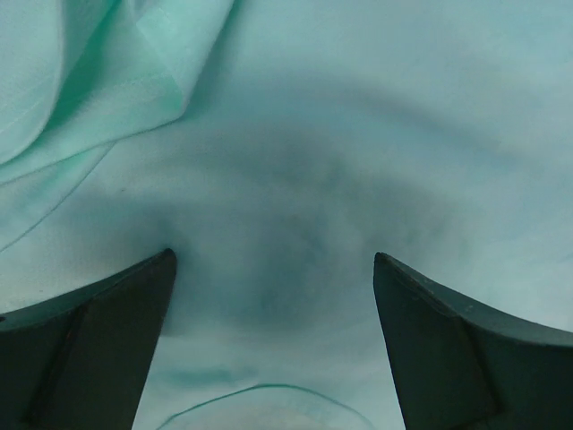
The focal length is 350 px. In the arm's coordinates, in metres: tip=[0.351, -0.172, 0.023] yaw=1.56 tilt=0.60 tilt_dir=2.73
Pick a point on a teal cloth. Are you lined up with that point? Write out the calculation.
Teal cloth: pixel (279, 141)
Where the gripper would land, going straight down: (266, 248)
Offset right in the picture ≈ 0.005 m
Offset up in the picture ≈ 0.048 m
Picture right, in the arm's axes = (cos(yaw), sin(yaw)) = (cos(1.56), sin(1.56)) = (0.011, 1.000)
Picture up, in the arm's axes = (-sin(yaw), cos(yaw)) = (-1.000, 0.011)
Move = offset right × picture right + offset up × picture up = 0.005 × (0.011, 1.000) + 0.048 × (-1.000, 0.011) = (-0.048, 0.006) m
Goal = tip + move = (0.351, -0.172) + (-0.048, 0.006) = (0.303, -0.166) m
Distance to move = √((-0.048)² + 0.006²) = 0.048 m
Lined up (within 0.02 m)? 0.048 ≥ 0.02, so no
